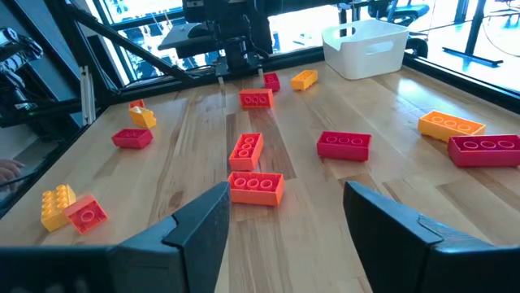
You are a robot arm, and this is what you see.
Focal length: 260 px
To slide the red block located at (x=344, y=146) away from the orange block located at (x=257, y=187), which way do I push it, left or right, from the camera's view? right
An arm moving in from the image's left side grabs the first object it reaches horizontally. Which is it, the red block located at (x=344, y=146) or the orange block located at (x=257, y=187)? the orange block
